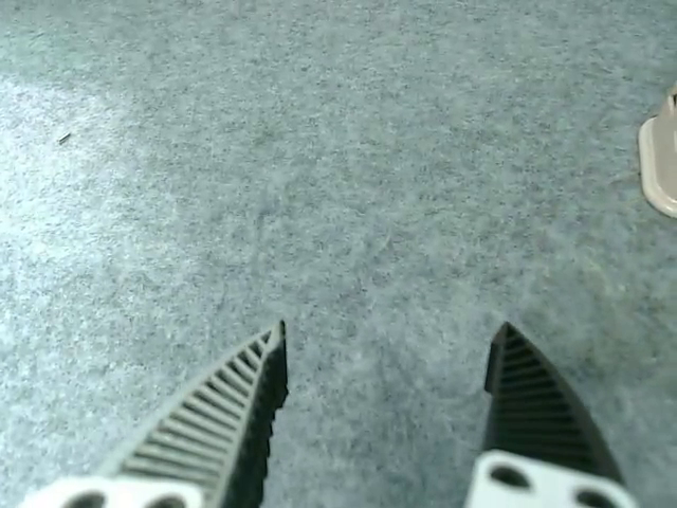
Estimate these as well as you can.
Operator: Which is the far one, pixel (424, 308) or pixel (207, 142)?
Robot: Pixel (207, 142)
Operator: Pixel (219, 53) is how far from the camera (m)?
Robot: Approx. 0.274 m
Operator: Need depth of pixel (169, 230) from the camera. [m]
Robot: Approx. 0.217 m
Operator: Which is farther away in this picture, pixel (574, 229) or pixel (203, 121)?
Robot: Pixel (203, 121)
Operator: Pixel (661, 276): more than 0.12 m from the lens or not?
Robot: Yes
Operator: How far is pixel (219, 53) from pixel (574, 229) (m)?
Robot: Approx. 0.211 m
